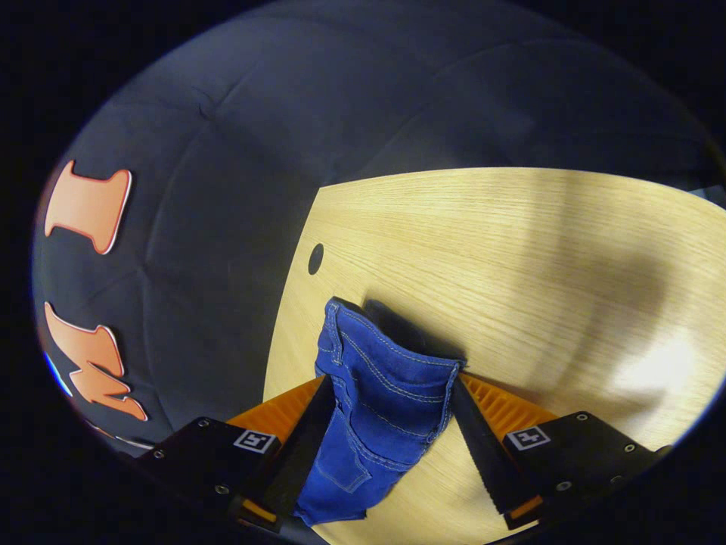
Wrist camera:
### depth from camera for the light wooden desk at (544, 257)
~98 mm.

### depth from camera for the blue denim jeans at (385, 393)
~135 mm.

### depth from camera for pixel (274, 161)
~401 mm.

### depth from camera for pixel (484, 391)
~98 mm.

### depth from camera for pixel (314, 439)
~94 mm.

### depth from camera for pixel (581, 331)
~73 mm.

